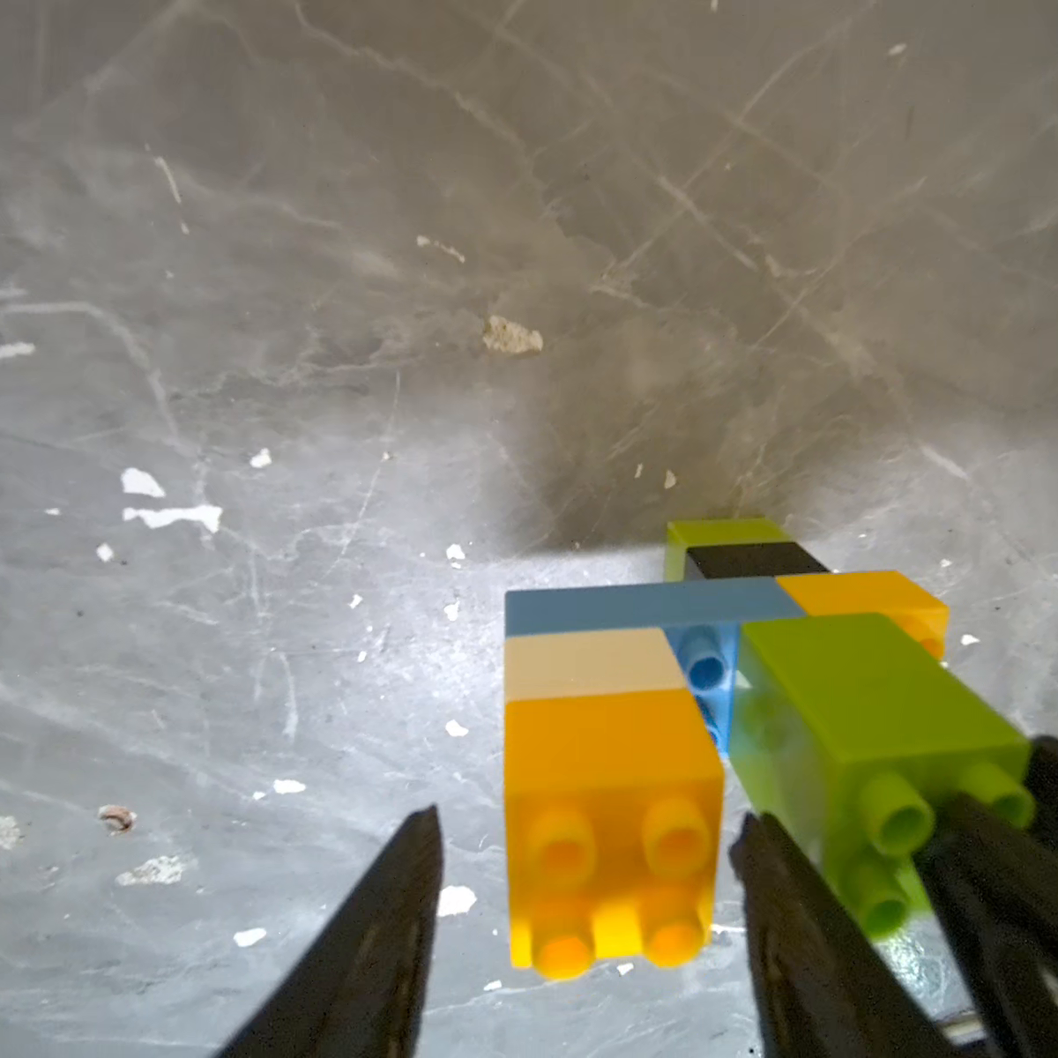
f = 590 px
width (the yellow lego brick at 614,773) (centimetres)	3.1
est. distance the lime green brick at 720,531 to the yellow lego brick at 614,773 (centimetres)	9.4
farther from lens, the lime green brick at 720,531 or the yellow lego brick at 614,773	lime green brick
